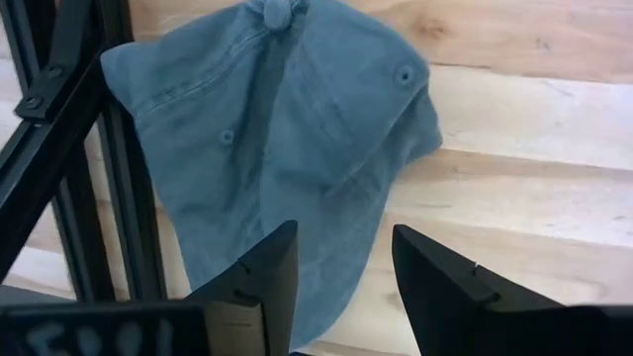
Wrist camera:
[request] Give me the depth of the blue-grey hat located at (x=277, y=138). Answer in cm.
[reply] 16.3 cm
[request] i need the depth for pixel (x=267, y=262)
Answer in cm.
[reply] 7.5 cm
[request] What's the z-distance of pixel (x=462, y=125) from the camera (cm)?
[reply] 20.0 cm
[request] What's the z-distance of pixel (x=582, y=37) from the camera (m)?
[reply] 0.170 m
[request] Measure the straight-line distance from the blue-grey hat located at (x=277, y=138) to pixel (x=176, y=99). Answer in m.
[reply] 0.067 m
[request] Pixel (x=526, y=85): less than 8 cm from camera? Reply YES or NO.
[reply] NO
